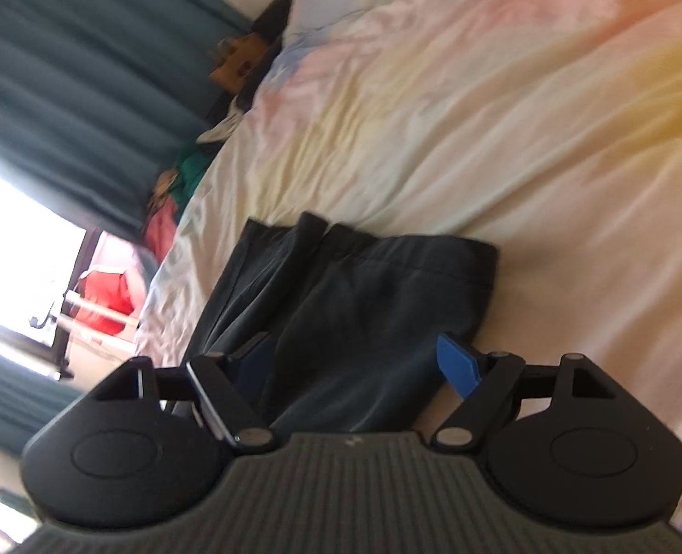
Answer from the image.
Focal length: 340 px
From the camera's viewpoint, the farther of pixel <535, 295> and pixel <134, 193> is pixel <134, 193>.
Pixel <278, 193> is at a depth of 536 millimetres.
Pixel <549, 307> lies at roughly 174 millimetres from the camera.
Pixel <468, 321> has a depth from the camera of 199 millimetres.
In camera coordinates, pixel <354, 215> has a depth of 368 millimetres.
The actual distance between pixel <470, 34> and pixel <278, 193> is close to 371 millimetres.
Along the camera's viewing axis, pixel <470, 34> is 301 millimetres out.
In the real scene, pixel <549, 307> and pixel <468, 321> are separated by 51 millimetres, point to point.
